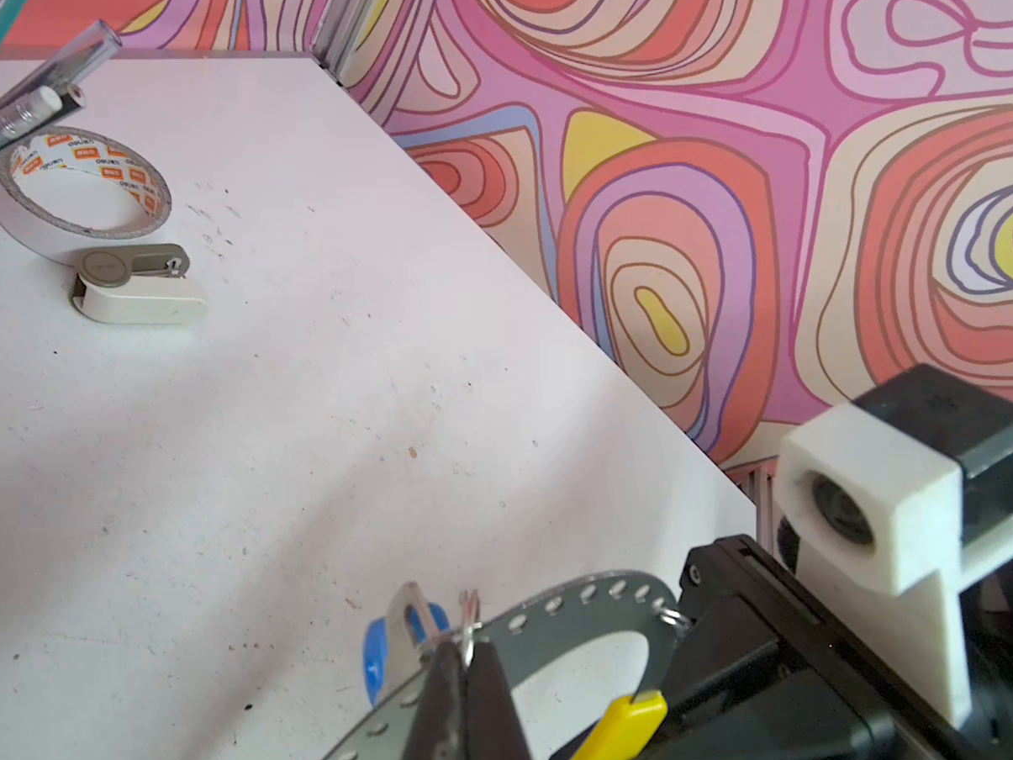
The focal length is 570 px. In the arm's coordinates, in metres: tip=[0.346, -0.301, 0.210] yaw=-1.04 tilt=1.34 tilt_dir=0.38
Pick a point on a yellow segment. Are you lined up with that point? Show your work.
Yellow segment: at (634, 715)
Spot straight below the gripper: (373, 738)
Offset right in the image ≈ 0.073 m
Offset up in the image ≈ 0.015 m
Image right, in the arm's axes = (cos(yaw), sin(yaw)) = (cos(-1.04), sin(-1.04)) = (0.506, -0.862)
Image up, in the arm's axes = (-sin(yaw), cos(yaw)) = (0.862, 0.506)
Move = offset right · image right + offset up · image up = 0.073 · (0.506, -0.862) + 0.015 · (0.862, 0.506) = (0.050, -0.055) m
Goal = tip + move = (0.346, -0.301) + (0.050, -0.055) = (0.396, -0.356) m
Length of the move = √(0.050² + (-0.055)²) = 0.074 m
Lined up (within 0.02 m)? 0.074 ≥ 0.02, so no
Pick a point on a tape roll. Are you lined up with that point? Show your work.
Tape roll: at (39, 165)
Spot straight below the gripper: (373, 738)
Offset right in the image ≈ -0.191 m
Offset up in the image ≈ 0.305 m
Image right, in the arm's axes = (cos(yaw), sin(yaw)) = (cos(-1.04), sin(-1.04)) = (0.506, -0.862)
Image up, in the arm's axes = (-sin(yaw), cos(yaw)) = (0.862, 0.506)
Move = offset right · image right + offset up · image up = -0.191 · (0.506, -0.862) + 0.305 · (0.862, 0.506) = (0.166, 0.319) m
Goal = tip + move = (0.346, -0.301) + (0.166, 0.319) = (0.512, 0.018) m
Length of the move = √(0.166² + 0.319²) = 0.360 m
Lined up (within 0.02 m)? 0.360 ≥ 0.02, so no
